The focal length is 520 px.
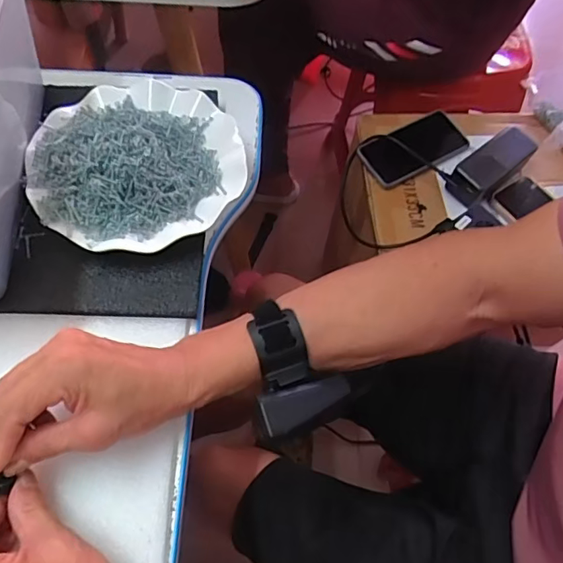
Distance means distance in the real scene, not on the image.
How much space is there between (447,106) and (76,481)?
86.4 centimetres

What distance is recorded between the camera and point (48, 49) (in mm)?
1312

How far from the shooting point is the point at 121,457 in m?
0.37

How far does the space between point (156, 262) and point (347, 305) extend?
16.5 cm

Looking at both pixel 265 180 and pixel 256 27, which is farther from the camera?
pixel 265 180

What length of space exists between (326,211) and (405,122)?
1.792 feet

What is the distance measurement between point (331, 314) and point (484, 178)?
438 millimetres

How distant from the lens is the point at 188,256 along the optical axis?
432mm

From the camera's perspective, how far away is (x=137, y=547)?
1.120 feet

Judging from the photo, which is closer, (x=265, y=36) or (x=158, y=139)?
(x=158, y=139)

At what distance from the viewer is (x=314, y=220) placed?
1305mm

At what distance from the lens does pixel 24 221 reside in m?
0.44

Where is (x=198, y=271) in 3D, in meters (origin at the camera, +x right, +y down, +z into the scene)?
(-0.069, -0.009, 0.429)

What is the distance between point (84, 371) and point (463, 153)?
2.124 ft

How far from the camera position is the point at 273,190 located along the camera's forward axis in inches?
49.27

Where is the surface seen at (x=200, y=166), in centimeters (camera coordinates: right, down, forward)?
(-7.2, -10.2, 45.6)

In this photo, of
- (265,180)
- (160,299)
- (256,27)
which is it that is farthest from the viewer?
(265,180)

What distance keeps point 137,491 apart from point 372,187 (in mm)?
528

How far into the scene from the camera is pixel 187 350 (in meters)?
0.36

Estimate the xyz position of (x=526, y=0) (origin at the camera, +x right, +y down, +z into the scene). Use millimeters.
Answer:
(359, -411, 753)

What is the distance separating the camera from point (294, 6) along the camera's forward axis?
761mm

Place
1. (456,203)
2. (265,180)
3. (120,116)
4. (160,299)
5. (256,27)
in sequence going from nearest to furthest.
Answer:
(160,299)
(120,116)
(456,203)
(256,27)
(265,180)

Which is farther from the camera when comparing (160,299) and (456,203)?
(456,203)
